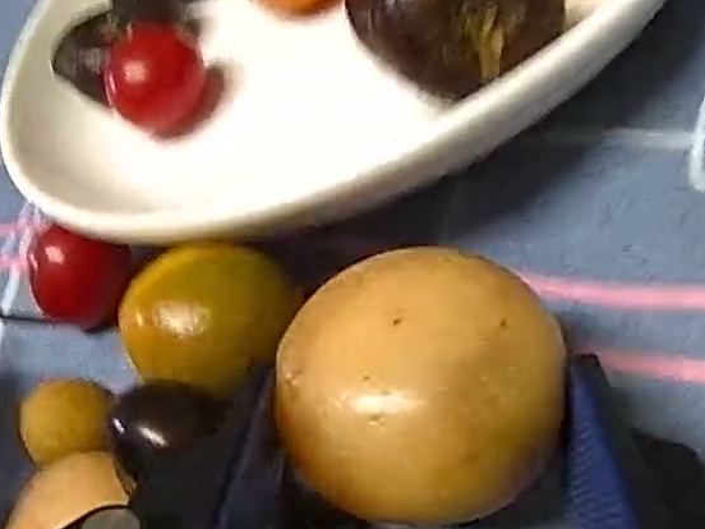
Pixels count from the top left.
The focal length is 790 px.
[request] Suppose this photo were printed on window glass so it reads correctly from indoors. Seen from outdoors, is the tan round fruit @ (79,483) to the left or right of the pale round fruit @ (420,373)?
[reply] right
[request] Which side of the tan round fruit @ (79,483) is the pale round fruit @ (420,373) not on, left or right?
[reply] left
